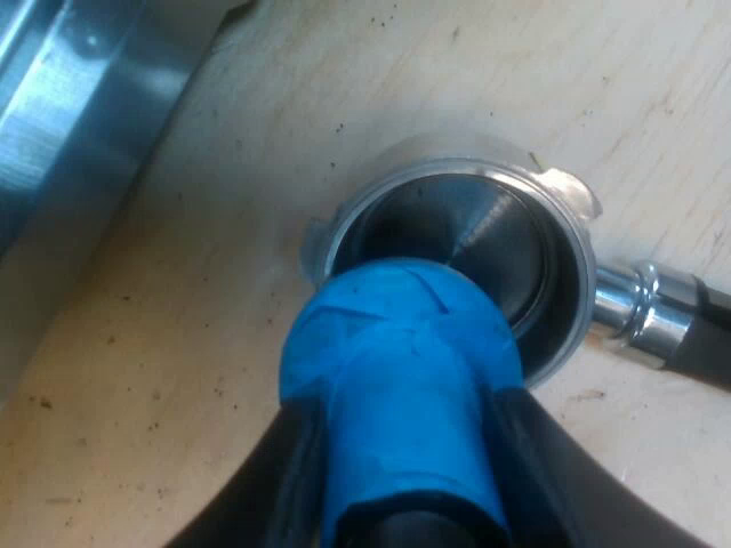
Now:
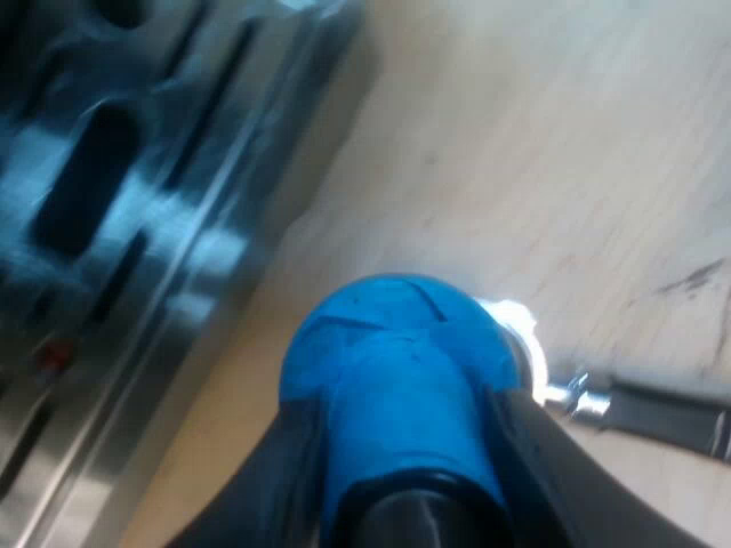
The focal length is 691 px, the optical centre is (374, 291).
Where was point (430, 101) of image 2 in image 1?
out of view
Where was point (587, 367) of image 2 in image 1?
[666, 271]
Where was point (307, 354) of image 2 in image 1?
moved
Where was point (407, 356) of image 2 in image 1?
moved
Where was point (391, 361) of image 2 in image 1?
moved
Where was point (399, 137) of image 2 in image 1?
out of view
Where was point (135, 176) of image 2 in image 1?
out of view
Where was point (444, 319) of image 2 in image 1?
moved
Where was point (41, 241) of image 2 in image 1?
out of view
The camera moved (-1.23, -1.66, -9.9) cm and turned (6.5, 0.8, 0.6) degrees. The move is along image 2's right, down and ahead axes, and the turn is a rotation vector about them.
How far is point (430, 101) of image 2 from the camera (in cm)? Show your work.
Same point in image 1: out of view, so can't triangulate
Estimated depth ≈ 28.5 cm
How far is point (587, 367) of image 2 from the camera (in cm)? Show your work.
Same point in image 1: (666, 271)
Lens distortion: small
Without the rotation = (666, 271) rotated by (-6.5, -0.8, -0.6) degrees = (656, 346)
Shift in x = 656 - 587 = 69 px
Pixels from centre = 656 - 374 = 282 px
Depth = (focal length · move right - pixels from centre · move ahead) / shift = (691 · (-1.23) - 282 · (-9.9)) / 69 = (-849.93 - (-2791.8)) / 69 = 1941.87 / 69 = 28.1 cm
